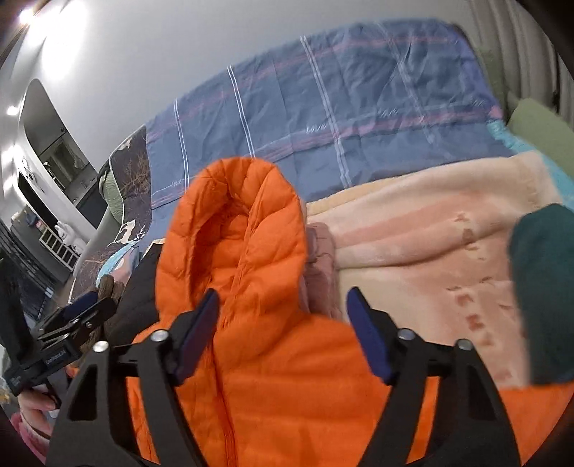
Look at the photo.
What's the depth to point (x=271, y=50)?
About 23.5 in from the camera.
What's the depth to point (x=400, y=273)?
About 11.9 in from the camera.
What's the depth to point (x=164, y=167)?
About 33.5 in from the camera.
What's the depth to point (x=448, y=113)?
About 19.2 in from the camera.
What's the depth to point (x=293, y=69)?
About 23.8 in from the camera.
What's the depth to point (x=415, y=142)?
About 21.3 in from the camera.
